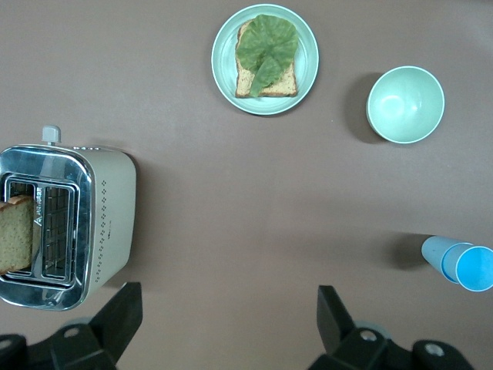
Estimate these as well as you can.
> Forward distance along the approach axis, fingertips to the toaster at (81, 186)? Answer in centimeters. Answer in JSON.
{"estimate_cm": 27.4}
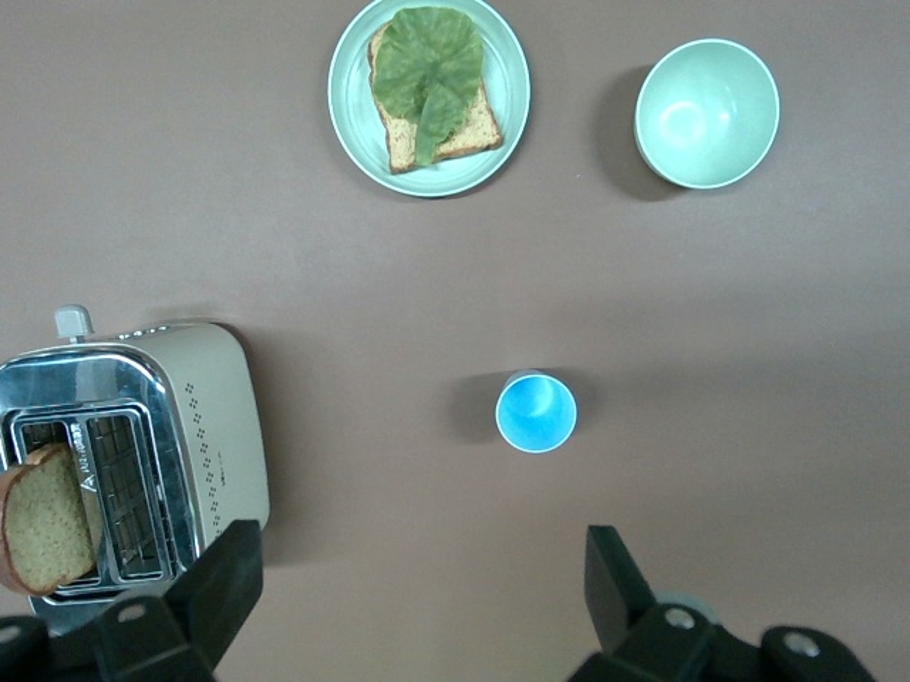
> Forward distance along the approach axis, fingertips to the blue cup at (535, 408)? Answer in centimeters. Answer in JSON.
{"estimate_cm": 43.6}
